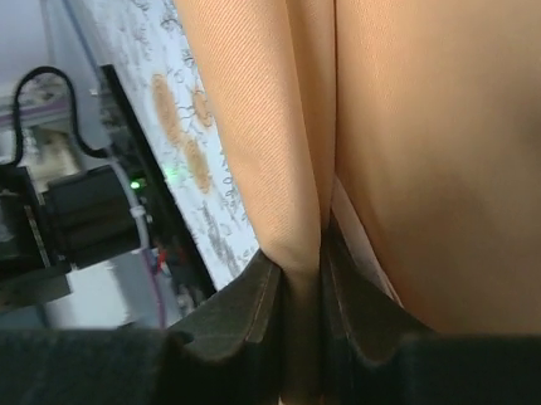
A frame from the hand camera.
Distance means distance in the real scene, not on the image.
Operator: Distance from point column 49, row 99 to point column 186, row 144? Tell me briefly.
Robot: 453 mm
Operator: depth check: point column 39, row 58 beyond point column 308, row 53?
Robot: yes
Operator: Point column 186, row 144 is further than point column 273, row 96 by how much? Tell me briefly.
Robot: It's 148 mm deeper.
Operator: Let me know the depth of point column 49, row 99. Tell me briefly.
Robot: 628 mm, roughly.
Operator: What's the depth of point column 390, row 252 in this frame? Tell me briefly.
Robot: About 124 mm.
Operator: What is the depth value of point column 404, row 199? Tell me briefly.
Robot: I'd estimate 113 mm.
